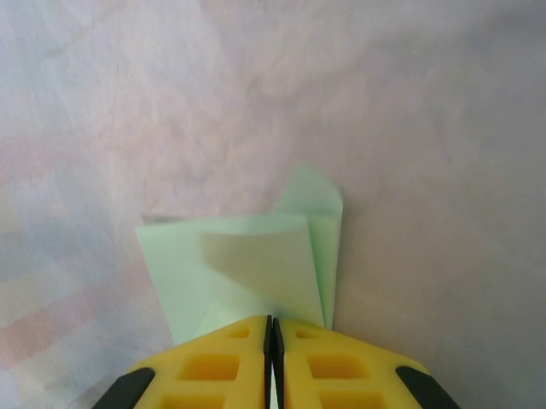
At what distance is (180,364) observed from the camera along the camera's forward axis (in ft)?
0.21

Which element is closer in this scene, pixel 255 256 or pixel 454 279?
pixel 454 279

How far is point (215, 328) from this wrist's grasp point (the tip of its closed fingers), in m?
0.03

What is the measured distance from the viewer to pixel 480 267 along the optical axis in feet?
0.20

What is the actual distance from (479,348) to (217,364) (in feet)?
0.17

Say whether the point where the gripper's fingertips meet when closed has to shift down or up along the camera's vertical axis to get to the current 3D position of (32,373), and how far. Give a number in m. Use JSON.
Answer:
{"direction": "down", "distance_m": 0.095}

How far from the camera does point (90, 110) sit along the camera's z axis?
0.11 meters

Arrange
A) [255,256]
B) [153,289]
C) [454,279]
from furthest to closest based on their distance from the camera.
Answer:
[153,289], [255,256], [454,279]

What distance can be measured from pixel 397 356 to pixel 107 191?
0.11 metres

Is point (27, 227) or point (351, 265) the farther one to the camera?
point (27, 227)

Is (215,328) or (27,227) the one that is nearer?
(215,328)

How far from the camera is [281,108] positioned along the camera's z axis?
7.2 cm

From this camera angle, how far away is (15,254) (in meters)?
0.20

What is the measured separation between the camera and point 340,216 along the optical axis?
2.81 inches

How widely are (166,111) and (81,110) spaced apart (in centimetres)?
4.4

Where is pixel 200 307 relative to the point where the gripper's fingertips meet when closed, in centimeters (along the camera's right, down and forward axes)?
(-2.4, -0.1, 1.8)

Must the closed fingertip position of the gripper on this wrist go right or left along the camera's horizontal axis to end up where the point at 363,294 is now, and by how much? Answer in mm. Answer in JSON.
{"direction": "right", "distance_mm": 19}

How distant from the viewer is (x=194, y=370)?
0.07 metres

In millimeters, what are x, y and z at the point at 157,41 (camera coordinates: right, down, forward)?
(-29, -43, 87)

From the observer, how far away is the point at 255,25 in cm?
7.0

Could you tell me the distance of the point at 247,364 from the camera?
0.213ft

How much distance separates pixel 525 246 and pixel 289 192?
0.04 meters

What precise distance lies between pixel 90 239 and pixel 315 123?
0.374 ft

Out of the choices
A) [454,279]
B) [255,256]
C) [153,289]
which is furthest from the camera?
[153,289]

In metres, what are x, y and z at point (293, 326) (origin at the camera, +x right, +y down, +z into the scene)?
(0.006, 0.029, 0.081)

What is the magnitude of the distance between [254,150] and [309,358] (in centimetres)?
4.7

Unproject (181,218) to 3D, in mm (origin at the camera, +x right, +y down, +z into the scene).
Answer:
(-27, 4, 102)
